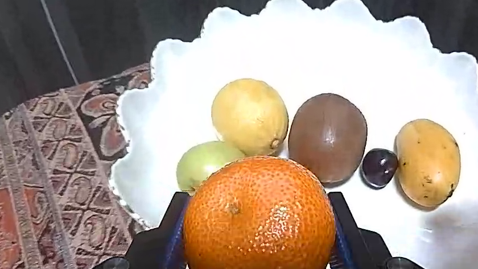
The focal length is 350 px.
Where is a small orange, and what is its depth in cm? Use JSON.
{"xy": [259, 222], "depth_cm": 8.6}
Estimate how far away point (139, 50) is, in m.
0.465
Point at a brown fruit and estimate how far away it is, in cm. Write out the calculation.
Pixel: (329, 132)
Opposite edges: (297, 111), (360, 160)
Size in pixels = sqrt((360 - 297)**2 + (160 - 111)**2) = 80 px
Real size ~ 5.6 cm
Distance = focal length * real size / size in pixels = 350 * 5.6 / 80 = 24.5 cm
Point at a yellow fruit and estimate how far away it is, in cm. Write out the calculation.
Pixel: (250, 116)
Opposite edges: (217, 93), (284, 137)
Size in pixels = sqrt((284 - 217)**2 + (137 - 93)**2) = 80 px
Real size ~ 5.6 cm
Distance = focal length * real size / size in pixels = 350 * 5.6 / 80 = 24.5 cm
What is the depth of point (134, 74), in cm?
34.8
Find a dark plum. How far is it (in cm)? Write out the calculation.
Pixel: (379, 165)
Opposite edges: (368, 186), (387, 149)
Size in pixels = sqrt((387 - 368)**2 + (186 - 149)**2) = 42 px
Real size ~ 3.0 cm
Distance = focal length * real size / size in pixels = 350 * 3.0 / 42 = 25.0 cm
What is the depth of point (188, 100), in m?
0.273
